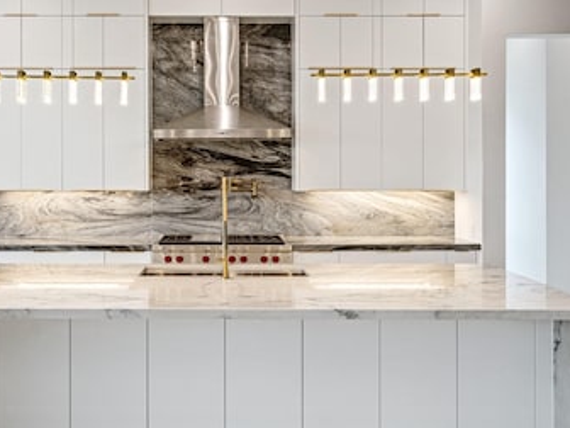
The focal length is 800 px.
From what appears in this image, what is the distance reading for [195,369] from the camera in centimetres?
360

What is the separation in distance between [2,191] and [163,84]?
148cm

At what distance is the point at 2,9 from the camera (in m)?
5.72

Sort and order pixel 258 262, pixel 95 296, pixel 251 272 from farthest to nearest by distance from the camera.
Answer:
1. pixel 258 262
2. pixel 251 272
3. pixel 95 296

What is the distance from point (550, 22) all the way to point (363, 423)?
11.2 ft

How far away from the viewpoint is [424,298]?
131 inches

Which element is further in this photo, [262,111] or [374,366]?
[262,111]

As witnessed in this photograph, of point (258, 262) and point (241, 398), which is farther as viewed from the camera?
point (258, 262)

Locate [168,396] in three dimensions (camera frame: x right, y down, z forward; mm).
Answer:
(-519, 808, 3606)

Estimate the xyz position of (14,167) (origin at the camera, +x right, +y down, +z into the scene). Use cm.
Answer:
(-201, -34, 582)

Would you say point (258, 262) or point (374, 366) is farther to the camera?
point (258, 262)

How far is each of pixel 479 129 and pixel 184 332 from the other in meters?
3.05

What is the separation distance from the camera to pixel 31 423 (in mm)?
3581

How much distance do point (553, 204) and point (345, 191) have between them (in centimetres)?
175

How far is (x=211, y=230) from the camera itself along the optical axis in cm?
633

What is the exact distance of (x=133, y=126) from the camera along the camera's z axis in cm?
589

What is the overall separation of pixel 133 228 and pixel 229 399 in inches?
115

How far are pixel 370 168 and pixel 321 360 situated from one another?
261 centimetres

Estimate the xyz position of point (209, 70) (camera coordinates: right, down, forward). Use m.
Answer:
(-0.56, -1.07, 5.89)

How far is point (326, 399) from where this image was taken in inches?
144

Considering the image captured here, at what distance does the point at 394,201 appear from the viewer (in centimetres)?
644

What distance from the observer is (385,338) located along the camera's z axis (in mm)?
3651

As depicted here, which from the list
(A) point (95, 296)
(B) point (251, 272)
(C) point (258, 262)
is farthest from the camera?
(C) point (258, 262)
